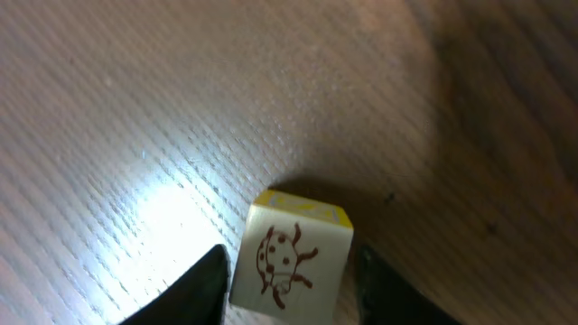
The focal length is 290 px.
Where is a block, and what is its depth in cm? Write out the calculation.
Location: (298, 236)
Endpoints: (240, 247), (342, 271)
Size in pixels = √((342 - 240)² + (271 - 247)²) = 105 px
True size ≈ 2.9 cm
Distance from the camera = focal length · true size / size in pixels = 290 · 2.9 / 105 = 8.0 cm
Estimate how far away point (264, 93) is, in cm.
10.9
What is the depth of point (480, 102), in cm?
10.4
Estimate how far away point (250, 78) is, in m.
0.110
